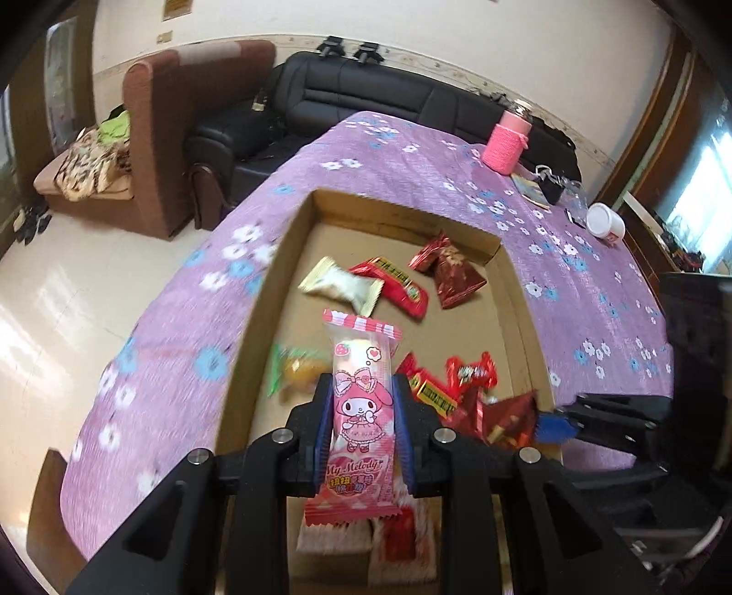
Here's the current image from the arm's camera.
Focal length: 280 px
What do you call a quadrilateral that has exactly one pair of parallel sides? It is called a trapezium, or a trapezoid in American English.
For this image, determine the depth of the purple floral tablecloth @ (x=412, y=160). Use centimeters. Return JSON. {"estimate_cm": 42.5}
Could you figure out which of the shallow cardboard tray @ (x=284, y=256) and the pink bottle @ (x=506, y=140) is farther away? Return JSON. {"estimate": "pink bottle"}
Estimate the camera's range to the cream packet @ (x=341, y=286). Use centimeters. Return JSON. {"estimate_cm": 20.1}
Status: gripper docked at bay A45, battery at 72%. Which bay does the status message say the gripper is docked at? Bay A45
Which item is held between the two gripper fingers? A pink My Melody snack packet
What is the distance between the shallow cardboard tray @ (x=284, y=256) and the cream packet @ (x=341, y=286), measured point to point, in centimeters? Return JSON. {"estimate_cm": 4.8}
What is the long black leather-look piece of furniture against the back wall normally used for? Sitting on
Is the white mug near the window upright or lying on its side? The white mug is lying on its side.
